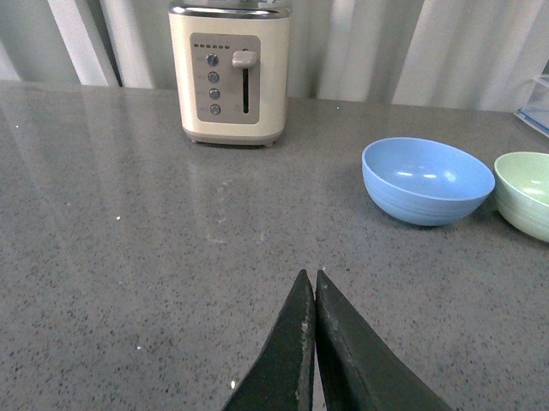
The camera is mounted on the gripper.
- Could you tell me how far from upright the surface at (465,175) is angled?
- 24 degrees
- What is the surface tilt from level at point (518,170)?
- 58 degrees
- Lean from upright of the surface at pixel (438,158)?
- 22 degrees
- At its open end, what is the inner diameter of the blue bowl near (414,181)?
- 126mm
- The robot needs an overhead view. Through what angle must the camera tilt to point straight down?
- 56 degrees
